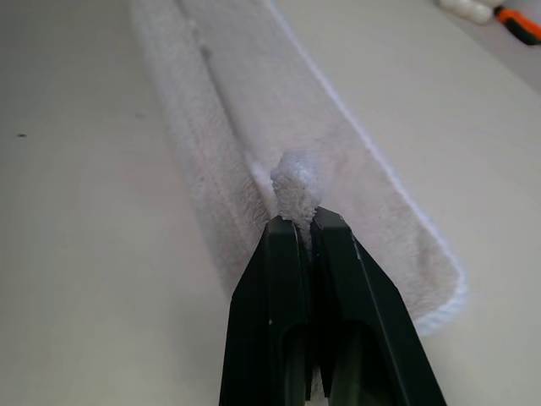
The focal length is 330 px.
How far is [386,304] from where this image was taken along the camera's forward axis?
0.203ft

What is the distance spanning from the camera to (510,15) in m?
0.56

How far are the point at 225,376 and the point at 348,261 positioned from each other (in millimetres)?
31

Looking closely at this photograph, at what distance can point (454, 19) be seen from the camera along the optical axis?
1.699 ft

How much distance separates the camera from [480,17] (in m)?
0.52

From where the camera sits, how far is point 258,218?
128 mm

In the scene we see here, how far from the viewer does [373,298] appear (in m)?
0.06

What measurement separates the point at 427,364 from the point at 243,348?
0.03 meters

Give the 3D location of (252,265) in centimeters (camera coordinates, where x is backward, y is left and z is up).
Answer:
(-7.2, 0.3, -1.4)

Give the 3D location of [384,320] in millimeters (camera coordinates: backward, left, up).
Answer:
(-59, -21, -21)

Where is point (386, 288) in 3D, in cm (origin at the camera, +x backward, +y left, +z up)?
(-6.5, -2.3, -1.7)

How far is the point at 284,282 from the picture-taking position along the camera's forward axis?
6.3 centimetres

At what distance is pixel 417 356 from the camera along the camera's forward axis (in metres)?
0.06

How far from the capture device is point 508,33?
553 millimetres
